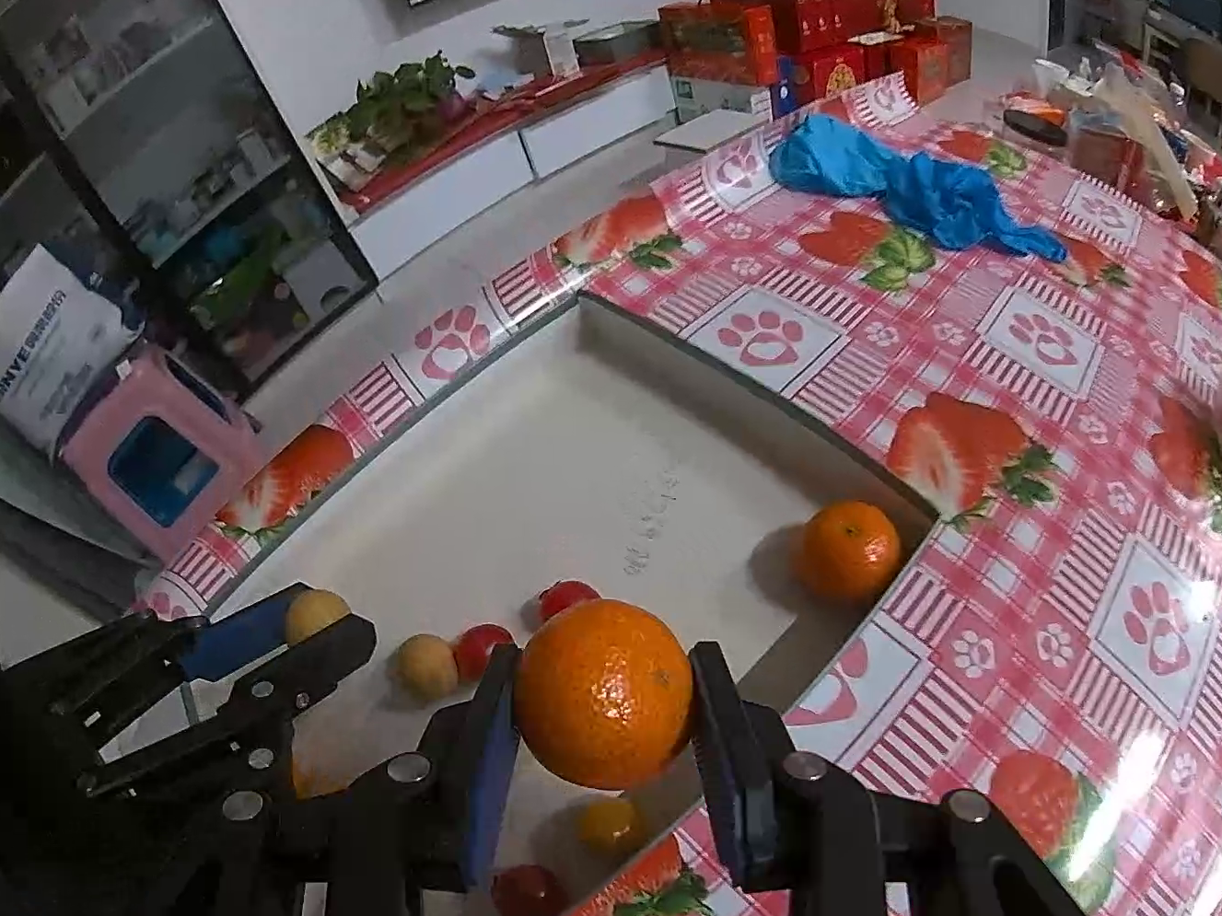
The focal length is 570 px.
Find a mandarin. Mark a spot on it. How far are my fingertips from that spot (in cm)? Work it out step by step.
Where the fingertips would meet: pixel (607, 675), depth: about 12.9 cm
Mandarin: pixel (604, 685), depth: about 9.8 cm
Forward = object depth - fingertip depth = 9.8 - 12.9 = -3.1 cm
Right of the fingertips: about -0.1 cm
Down from the fingertips: about -0.7 cm
Straight-line distance = sqrt(forward^2 + right^2 + down^2) = sqrt((-3.1)^2 + (-0.1)^2 + (-0.7)^2) = 3.2 cm
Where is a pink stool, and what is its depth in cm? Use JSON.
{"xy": [164, 452], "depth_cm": 88.8}
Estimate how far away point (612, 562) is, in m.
0.233
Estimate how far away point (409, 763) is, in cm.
7.8
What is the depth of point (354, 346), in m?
1.304
